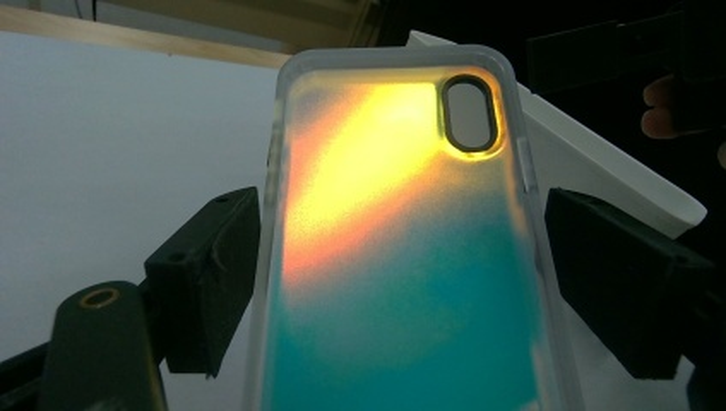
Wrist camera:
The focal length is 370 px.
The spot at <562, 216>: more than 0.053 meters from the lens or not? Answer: Yes.
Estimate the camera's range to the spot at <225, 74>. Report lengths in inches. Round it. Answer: 13 inches.
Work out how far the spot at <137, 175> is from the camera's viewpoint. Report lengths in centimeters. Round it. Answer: 20 centimeters.
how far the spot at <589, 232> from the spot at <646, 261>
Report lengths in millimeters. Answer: 13 millimeters.
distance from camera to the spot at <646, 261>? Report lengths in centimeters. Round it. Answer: 7 centimeters.
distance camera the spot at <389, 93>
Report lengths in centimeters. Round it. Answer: 10 centimeters.
